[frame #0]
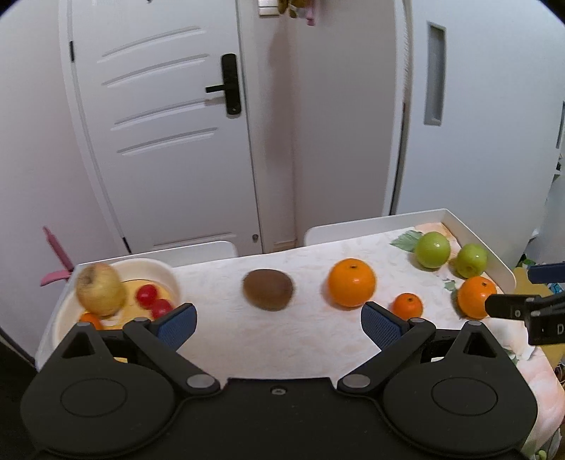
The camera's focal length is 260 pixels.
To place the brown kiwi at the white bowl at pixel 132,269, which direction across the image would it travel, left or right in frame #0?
Left
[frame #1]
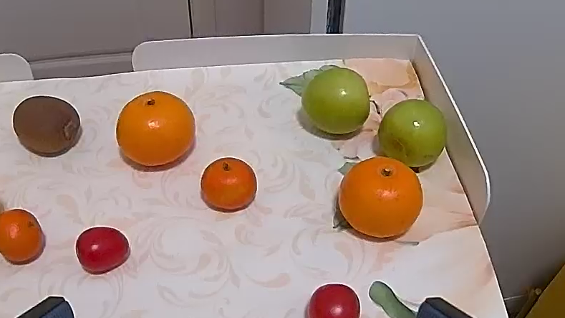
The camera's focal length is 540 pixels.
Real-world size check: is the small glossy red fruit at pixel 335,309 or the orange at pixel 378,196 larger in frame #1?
The orange
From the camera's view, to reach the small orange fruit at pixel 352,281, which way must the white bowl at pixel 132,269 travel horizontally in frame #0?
Right
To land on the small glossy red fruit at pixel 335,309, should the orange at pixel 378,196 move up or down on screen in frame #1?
Down
